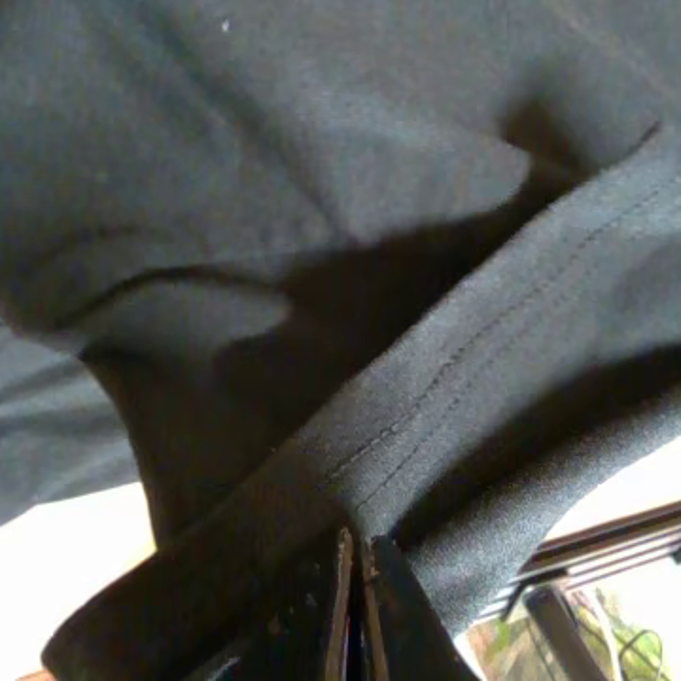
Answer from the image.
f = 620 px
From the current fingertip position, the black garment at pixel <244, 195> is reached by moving 1.3 inches to the left, 1.2 inches up and 4.7 inches forward.
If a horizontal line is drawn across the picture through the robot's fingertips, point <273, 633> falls below it.
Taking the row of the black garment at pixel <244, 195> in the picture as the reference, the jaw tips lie below it.
